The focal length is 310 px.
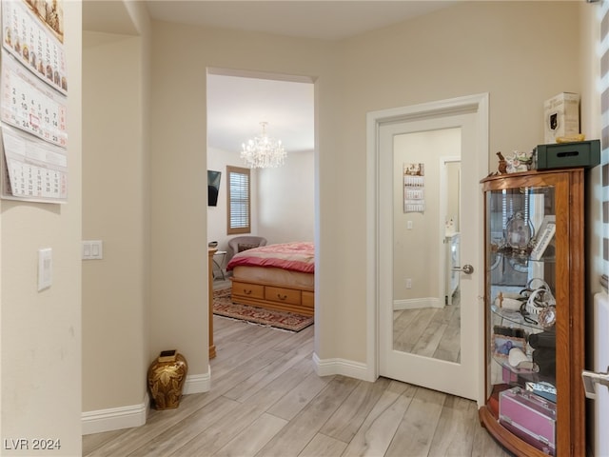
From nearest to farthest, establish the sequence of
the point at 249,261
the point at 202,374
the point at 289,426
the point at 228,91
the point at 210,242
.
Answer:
the point at 289,426
the point at 202,374
the point at 228,91
the point at 249,261
the point at 210,242

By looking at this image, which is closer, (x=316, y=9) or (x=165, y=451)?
(x=165, y=451)

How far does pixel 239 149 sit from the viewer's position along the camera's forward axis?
7.09m

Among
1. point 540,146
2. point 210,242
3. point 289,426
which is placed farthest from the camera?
point 210,242

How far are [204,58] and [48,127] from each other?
1.73 metres

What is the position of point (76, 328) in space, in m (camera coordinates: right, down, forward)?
(-0.84, 0.37, 1.15)

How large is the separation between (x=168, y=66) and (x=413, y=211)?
2.13m

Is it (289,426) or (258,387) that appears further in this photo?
(258,387)

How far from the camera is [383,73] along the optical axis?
2436 millimetres

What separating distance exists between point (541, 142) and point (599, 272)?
85cm

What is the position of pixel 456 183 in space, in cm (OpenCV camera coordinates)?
(109, -33, 227)

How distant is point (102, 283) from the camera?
1966 mm

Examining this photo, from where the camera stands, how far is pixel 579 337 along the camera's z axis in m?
1.50

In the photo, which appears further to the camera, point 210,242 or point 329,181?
point 210,242

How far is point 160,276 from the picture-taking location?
2.29 metres

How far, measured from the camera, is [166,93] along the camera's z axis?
2.28 meters

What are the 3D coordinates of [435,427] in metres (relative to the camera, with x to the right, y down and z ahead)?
(0.83, 1.25, 1.98)

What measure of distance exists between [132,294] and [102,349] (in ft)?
1.30

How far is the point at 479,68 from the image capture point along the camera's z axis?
2104 mm

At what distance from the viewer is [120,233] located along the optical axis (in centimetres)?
198

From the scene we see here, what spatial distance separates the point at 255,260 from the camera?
469cm

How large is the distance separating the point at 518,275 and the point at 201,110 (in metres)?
2.40

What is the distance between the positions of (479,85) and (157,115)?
224 centimetres
